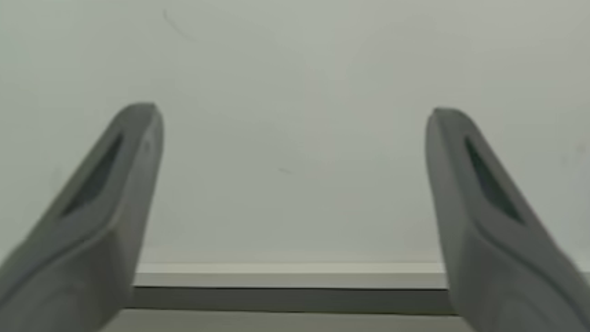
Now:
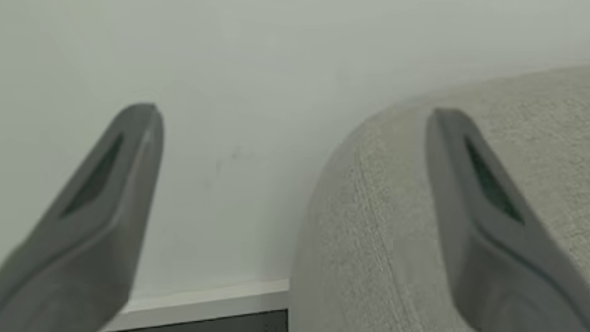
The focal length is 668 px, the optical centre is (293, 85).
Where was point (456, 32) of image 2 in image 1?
out of view
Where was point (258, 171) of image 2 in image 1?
out of view
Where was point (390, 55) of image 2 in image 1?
out of view
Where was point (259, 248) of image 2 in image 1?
out of view
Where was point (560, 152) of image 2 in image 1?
out of view
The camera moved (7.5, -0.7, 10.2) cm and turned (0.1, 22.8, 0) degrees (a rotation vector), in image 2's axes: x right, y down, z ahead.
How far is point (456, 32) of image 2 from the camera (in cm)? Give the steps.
Match in image 1: out of view, so can't triangulate
Estimated depth ≈ 53.1 cm
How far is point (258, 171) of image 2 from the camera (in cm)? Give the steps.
Match in image 1: out of view, so can't triangulate
Estimated depth ≈ 57.2 cm
